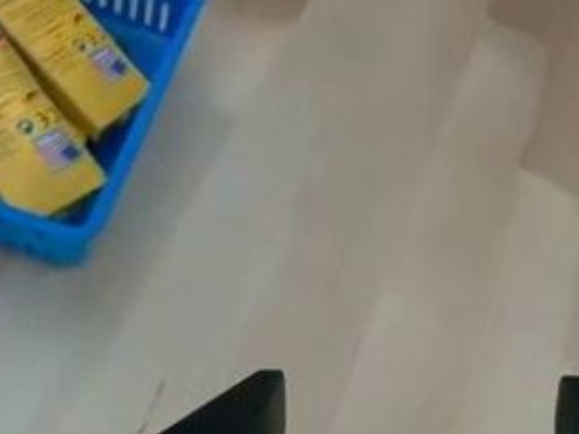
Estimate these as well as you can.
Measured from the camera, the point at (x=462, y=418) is 283 mm away.
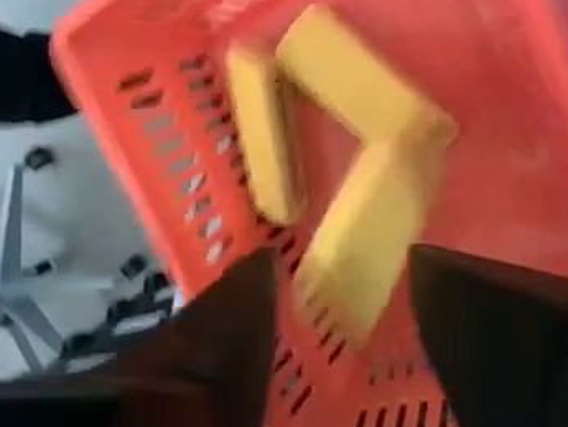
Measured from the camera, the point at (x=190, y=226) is 162 mm away.
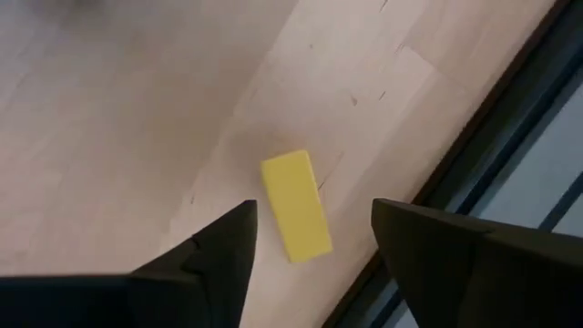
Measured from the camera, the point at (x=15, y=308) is 37 mm away.
